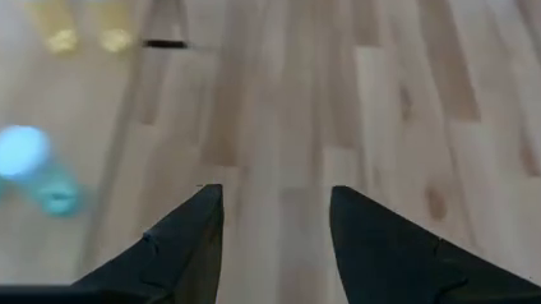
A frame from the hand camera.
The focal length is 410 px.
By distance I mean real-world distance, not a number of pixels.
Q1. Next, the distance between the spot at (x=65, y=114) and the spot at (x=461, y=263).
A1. roughly 26.5 cm

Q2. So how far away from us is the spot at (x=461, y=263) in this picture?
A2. roughly 6.9 cm

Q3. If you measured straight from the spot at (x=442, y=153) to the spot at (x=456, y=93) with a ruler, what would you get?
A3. roughly 8.5 cm

